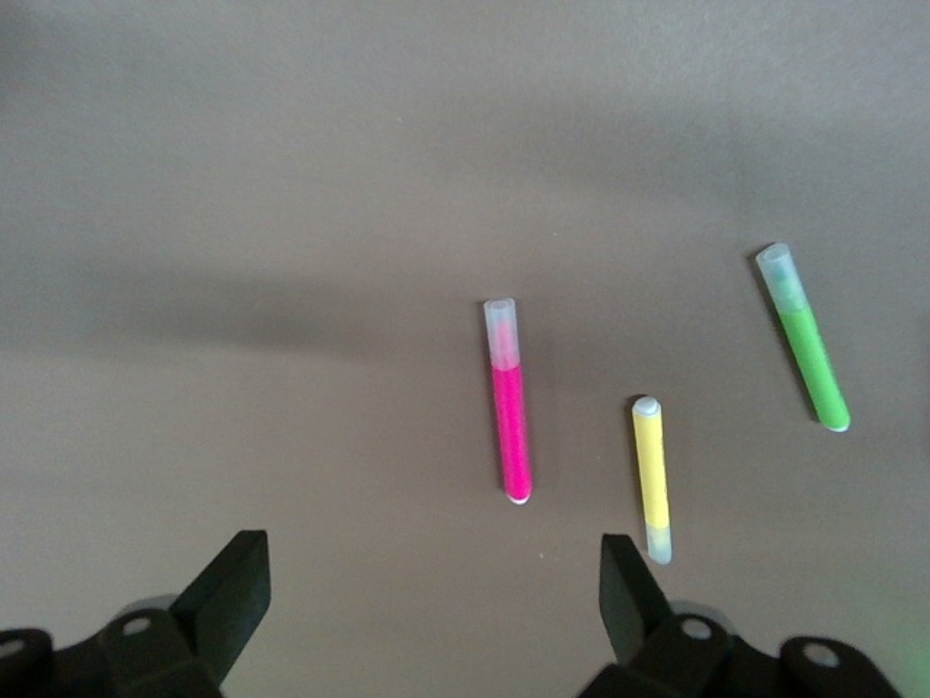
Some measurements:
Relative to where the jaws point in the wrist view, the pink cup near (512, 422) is one centimetre up.
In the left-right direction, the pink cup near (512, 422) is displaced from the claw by three centimetres right.
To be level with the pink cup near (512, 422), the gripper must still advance fifteen centimetres.
